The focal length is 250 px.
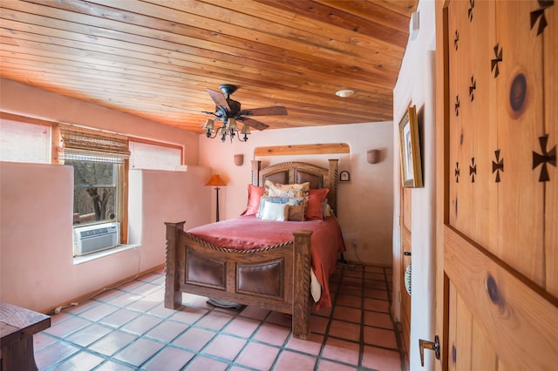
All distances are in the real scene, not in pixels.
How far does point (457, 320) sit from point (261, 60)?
1.91 meters

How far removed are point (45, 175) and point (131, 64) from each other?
56.4 inches

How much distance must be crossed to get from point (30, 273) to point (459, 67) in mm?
3374

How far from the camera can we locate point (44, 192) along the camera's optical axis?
7.88 ft

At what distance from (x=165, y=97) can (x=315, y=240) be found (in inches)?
87.1

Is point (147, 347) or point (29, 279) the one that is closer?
point (147, 347)

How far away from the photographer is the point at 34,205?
2328mm

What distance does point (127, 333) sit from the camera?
2094 mm

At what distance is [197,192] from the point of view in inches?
174

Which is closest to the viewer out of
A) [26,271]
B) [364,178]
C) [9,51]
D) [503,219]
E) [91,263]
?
[503,219]

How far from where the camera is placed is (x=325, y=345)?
6.53 ft

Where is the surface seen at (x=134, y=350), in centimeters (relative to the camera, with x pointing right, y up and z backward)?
(-109, -125, -190)

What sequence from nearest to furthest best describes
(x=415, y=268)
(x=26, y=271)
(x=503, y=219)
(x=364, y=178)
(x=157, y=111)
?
(x=503, y=219) → (x=415, y=268) → (x=26, y=271) → (x=157, y=111) → (x=364, y=178)

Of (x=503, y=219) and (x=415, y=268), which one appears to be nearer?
(x=503, y=219)

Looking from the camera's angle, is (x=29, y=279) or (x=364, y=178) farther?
(x=364, y=178)

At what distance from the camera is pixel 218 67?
205cm

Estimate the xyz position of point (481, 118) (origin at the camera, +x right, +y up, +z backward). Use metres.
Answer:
(0.41, 0.13, -0.51)

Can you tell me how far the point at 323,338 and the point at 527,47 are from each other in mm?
2259

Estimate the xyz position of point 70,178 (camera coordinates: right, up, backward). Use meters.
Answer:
(-2.16, 0.08, -2.60)

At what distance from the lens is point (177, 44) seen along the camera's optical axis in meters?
1.72

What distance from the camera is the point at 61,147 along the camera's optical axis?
2.68 metres

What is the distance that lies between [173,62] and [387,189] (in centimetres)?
324

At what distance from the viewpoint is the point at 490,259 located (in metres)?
0.45
